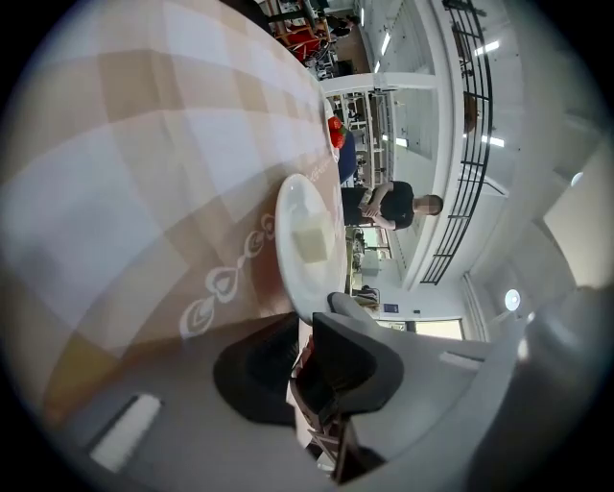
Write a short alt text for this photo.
Gripper beside a plate on a checkered tablecloth
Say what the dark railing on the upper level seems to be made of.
Black-painted metal
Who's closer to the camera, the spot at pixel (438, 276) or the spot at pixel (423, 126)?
Should be the spot at pixel (423, 126).
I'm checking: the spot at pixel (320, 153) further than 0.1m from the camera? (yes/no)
yes
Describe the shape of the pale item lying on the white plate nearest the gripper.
It is a blocky piece with a roughly square face.
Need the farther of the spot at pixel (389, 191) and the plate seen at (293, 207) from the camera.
The spot at pixel (389, 191), I'd say.
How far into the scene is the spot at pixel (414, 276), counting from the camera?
It's about 3.42m away.
